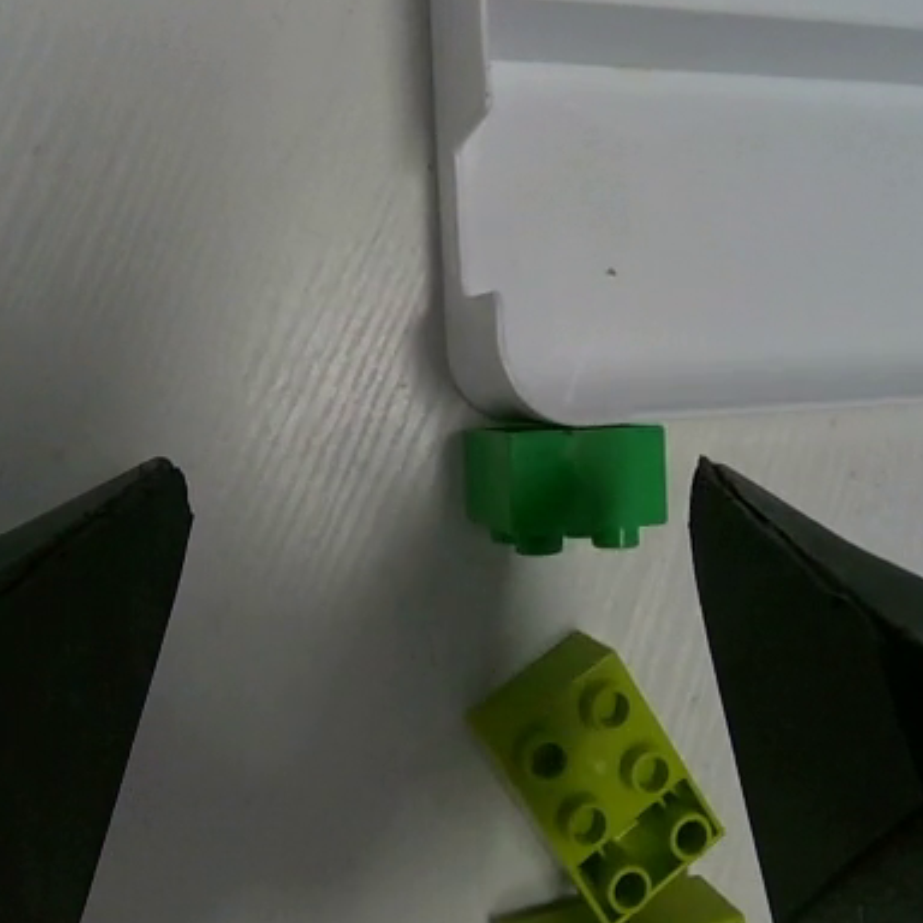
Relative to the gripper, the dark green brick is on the right.
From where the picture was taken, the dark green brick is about 17.5 centimeters away.
